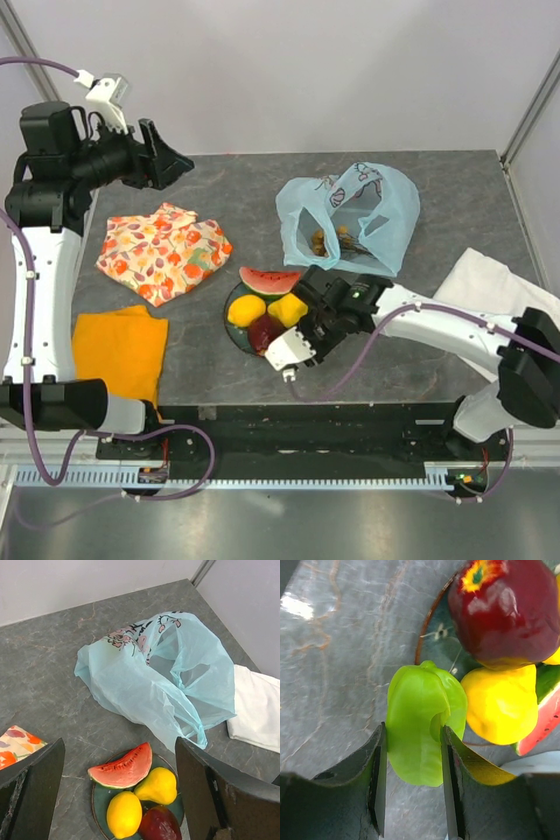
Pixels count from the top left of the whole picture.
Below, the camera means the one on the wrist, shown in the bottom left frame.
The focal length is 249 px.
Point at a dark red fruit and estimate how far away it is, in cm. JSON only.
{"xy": [161, 828], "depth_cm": 45.8}
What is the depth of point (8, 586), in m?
0.52
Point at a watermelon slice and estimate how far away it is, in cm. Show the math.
Location: (121, 767)
Opposite edges: (118, 758), (131, 786)
Apparent size = sqrt((131 - 118)^2 + (786 - 758)^2) = 31 px
True size: about 6.2 cm
Depth = focal length * true size / apparent size = 249 * 6.2 / 31 = 49.8 cm
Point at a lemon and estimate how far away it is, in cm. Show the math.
Location: (124, 813)
Opposite edges: (106, 815), (141, 815)
Apparent size = 141 - 106 = 35 px
True size: about 6.7 cm
Depth = focal length * true size / apparent size = 249 * 6.7 / 35 = 47.7 cm
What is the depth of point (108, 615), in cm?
71.6
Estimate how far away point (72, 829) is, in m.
0.48
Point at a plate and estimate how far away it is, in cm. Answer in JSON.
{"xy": [99, 795], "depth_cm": 50.0}
